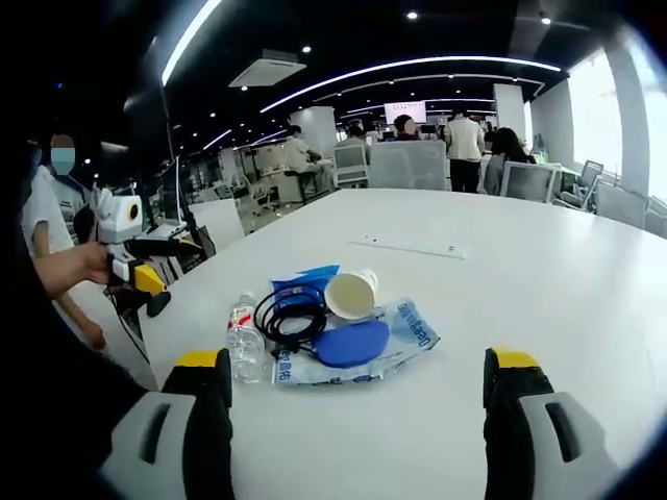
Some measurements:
Seen from the camera, the surface at (448, 217) lies at a depth of seven hundred one millimetres.
The straight-line distance between the surface at (262, 185) and the surface at (518, 130) is five thousand nine hundred seven millimetres.
With the surface at (512, 190) set to zero depth, the surface at (299, 120) sits at three thousand five hundred eight millimetres.
For the surface at (262, 185) versus the surface at (428, 410), closer to the camera is the surface at (428, 410).
